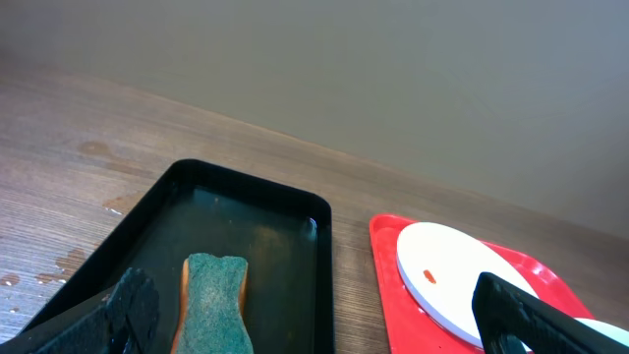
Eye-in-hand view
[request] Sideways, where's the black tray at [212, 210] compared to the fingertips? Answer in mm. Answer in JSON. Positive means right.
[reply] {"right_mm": -117}
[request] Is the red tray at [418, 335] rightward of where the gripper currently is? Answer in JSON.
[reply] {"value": true}
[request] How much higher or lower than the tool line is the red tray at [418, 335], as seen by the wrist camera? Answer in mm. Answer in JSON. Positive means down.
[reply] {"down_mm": 200}
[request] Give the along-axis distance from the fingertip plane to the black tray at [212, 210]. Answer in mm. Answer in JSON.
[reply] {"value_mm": 237}
